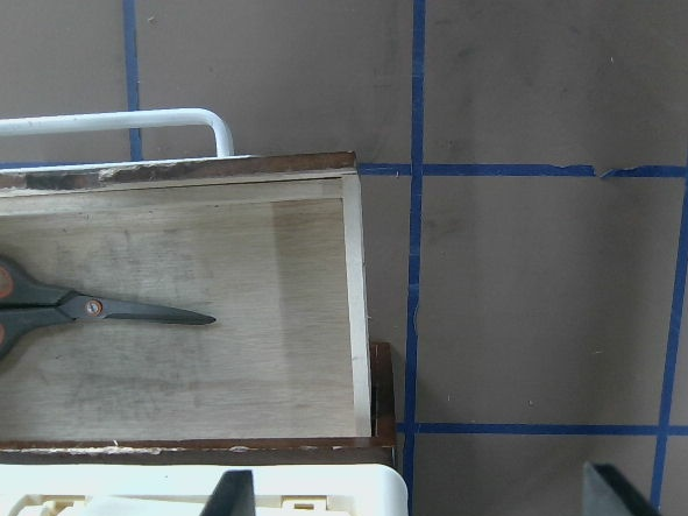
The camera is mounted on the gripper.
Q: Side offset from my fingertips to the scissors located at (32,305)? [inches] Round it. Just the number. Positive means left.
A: +10
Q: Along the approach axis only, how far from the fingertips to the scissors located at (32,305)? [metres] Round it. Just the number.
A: 0.20
